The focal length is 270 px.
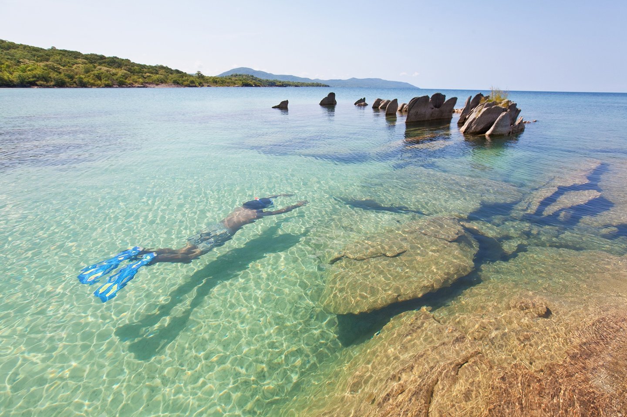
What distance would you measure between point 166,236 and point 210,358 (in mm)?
5291

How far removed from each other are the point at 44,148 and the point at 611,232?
3148 centimetres

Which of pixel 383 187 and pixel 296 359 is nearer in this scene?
pixel 296 359

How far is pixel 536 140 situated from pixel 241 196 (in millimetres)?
27467

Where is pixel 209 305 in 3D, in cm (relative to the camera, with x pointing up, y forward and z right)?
(-240, 664, -256)

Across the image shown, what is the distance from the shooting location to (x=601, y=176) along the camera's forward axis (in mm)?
15180

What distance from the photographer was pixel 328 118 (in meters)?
38.6

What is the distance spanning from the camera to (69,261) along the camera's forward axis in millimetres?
7863

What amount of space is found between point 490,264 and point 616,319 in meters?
2.67

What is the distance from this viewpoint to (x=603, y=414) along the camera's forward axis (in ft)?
11.3

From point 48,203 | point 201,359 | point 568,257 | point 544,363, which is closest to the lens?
point 544,363

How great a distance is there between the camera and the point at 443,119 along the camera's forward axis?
37.0m

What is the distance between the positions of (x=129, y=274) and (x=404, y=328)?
723 centimetres

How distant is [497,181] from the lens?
47.5 ft

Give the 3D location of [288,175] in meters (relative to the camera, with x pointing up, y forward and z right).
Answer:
(1.86, 15.17, -1.44)

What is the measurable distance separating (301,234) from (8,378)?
7272 mm

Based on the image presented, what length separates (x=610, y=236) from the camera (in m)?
9.20

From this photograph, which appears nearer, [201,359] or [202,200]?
[201,359]

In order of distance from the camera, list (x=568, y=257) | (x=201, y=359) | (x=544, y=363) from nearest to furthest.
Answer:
1. (x=544, y=363)
2. (x=201, y=359)
3. (x=568, y=257)

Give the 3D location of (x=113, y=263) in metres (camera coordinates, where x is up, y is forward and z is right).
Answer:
(-1.57, 7.73, -5.76)

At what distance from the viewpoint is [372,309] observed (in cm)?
638

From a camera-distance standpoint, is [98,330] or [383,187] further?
[383,187]

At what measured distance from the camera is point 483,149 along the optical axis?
2192 cm
